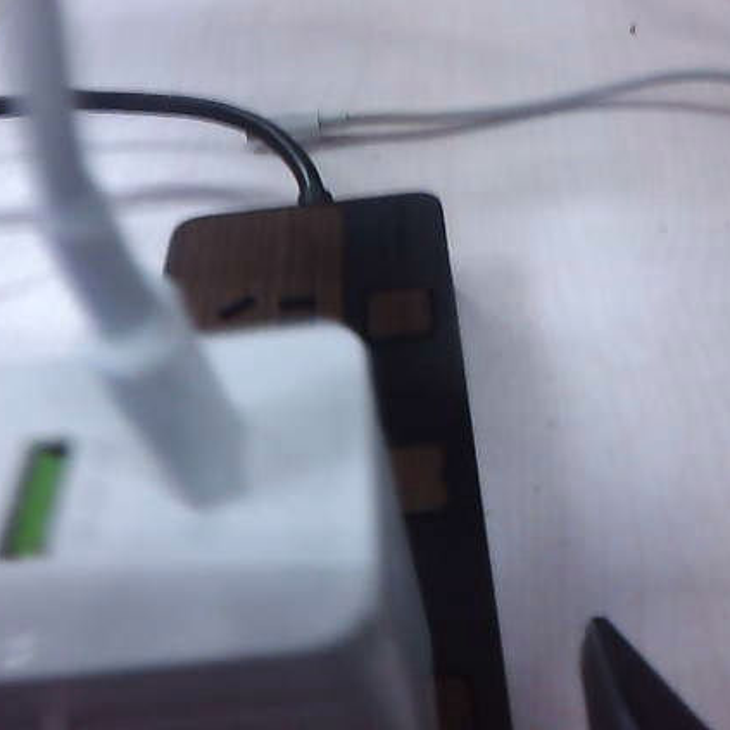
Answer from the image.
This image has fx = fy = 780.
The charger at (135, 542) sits 3.2 cm from the gripper's fingertips.
